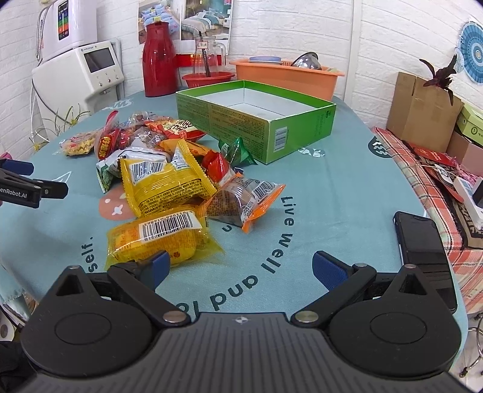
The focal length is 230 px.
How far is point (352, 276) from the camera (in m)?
0.081
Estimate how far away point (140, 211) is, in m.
0.214
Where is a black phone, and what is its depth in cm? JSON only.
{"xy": [423, 251], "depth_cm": 18.7}
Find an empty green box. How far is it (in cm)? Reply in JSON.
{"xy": [257, 121], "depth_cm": 30.4}
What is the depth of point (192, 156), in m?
0.243
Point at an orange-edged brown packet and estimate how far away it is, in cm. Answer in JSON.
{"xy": [244, 201], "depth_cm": 20.9}
